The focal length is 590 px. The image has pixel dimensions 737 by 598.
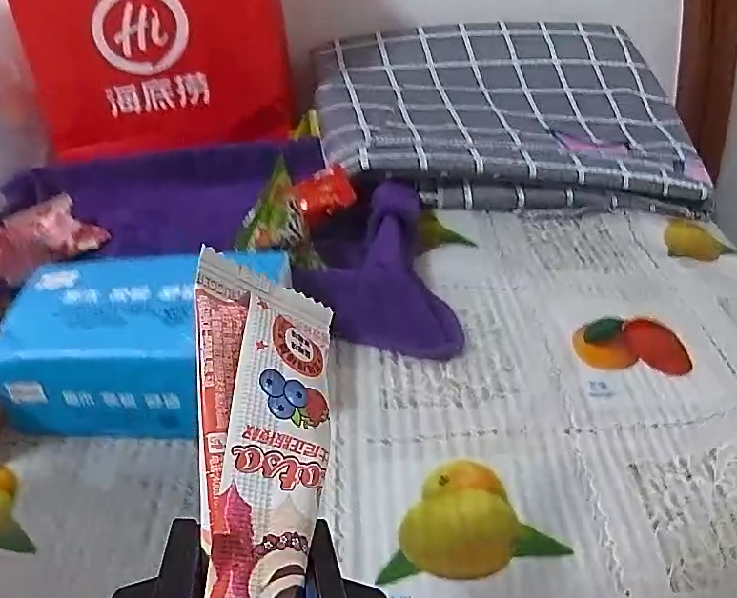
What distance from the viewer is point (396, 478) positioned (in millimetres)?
265

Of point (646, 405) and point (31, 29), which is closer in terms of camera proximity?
point (646, 405)

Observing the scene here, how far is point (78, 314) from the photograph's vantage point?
10.77 inches

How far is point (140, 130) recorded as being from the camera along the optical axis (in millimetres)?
499

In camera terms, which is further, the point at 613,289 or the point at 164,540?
the point at 613,289

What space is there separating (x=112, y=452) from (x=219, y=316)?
0.204m

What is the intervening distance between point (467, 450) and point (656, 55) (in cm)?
56.0

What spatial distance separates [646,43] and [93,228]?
0.613 meters

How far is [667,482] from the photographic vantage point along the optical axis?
0.259 meters

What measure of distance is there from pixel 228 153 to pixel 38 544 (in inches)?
14.42

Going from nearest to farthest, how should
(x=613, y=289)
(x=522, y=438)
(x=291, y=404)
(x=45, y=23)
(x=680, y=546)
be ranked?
(x=291, y=404)
(x=680, y=546)
(x=522, y=438)
(x=613, y=289)
(x=45, y=23)

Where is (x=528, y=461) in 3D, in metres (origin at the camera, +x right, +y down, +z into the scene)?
(0.080, 0.076, 0.272)

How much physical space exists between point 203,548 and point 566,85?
553 millimetres

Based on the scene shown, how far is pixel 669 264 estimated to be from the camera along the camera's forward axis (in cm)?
41.2

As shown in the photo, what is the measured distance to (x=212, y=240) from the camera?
43.1cm

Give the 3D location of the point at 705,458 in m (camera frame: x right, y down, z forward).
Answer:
(0.183, 0.074, 0.268)

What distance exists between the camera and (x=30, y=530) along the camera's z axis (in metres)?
0.233

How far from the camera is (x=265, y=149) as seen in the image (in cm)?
49.7

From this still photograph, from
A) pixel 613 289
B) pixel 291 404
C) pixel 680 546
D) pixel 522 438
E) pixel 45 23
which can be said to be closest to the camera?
pixel 291 404

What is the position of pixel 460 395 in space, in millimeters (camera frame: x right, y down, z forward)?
(49, 50, 308)

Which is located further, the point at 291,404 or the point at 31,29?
the point at 31,29

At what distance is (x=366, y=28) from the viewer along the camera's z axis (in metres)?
0.569

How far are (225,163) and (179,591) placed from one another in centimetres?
45.8
